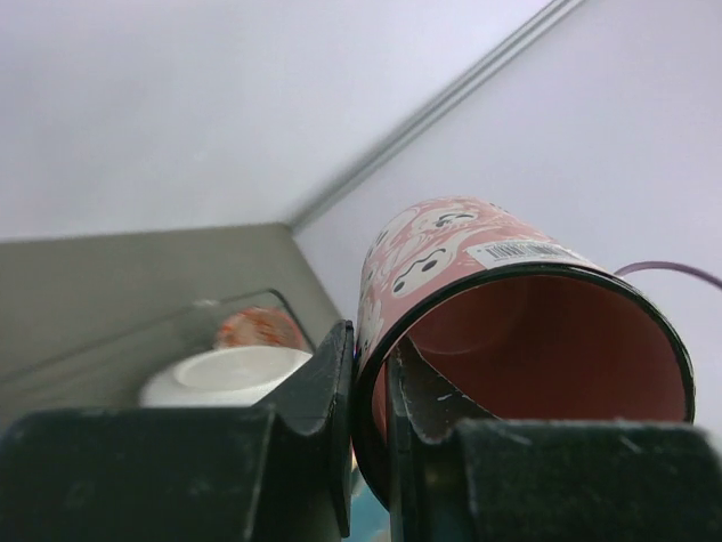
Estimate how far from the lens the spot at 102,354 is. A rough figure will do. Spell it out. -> fifty-two centimetres
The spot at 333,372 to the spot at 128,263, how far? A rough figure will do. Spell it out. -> sixty-one centimetres
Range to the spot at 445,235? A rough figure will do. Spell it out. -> thirteen centimetres
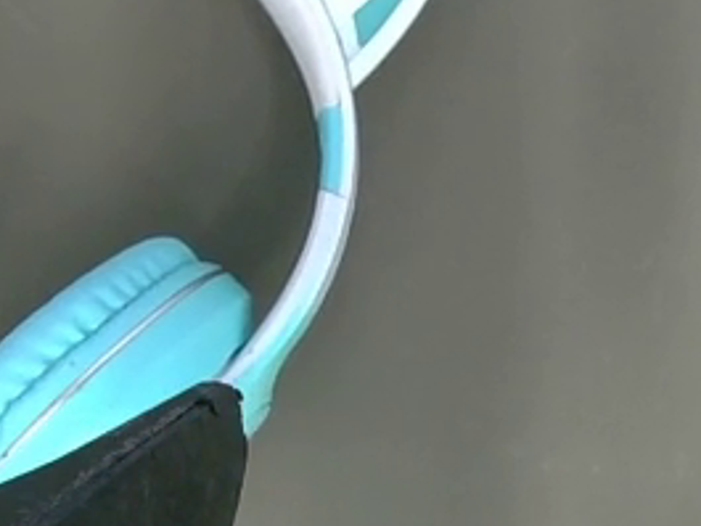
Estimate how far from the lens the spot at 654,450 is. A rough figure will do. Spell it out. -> thirty centimetres
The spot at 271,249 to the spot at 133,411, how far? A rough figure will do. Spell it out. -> eight centimetres
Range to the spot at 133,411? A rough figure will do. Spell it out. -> twenty-five centimetres
